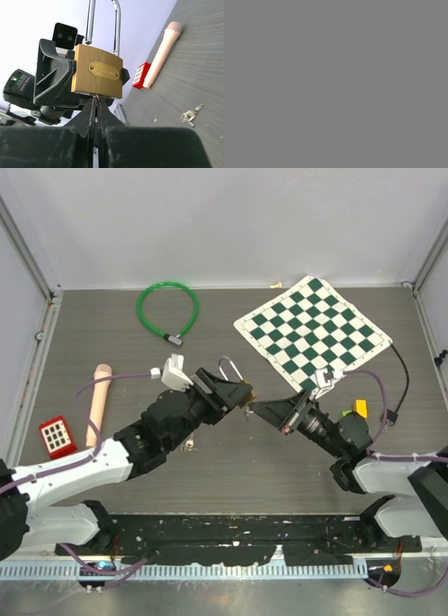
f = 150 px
At what distance from the camera does the spot at pixel (23, 152) appear? Answer: Roughly 0.030 m
Distance of the spot at pixel (90, 149) from the lens? Answer: Roughly 0.061 m
Quick one: depth of the padlock seen at (97, 74)? Answer: Roughly 0.138 m
If I'm looking through this camera, how far away is the spot at pixel (159, 70)? Answer: Roughly 0.537 m
Guess how far the spot at pixel (139, 79) is from the lens. Answer: Roughly 0.596 m
Which of the spot at pixel (205, 32) and the spot at pixel (34, 65) is at the front, depth-wise? Answer: The spot at pixel (205, 32)
Tell me the distance from the viewpoint to the spot at pixel (162, 71). Answer: Roughly 0.524 m
Now find how far the spot at pixel (90, 149) is from the padlock seen at (97, 74). Answer: Roughly 0.085 m
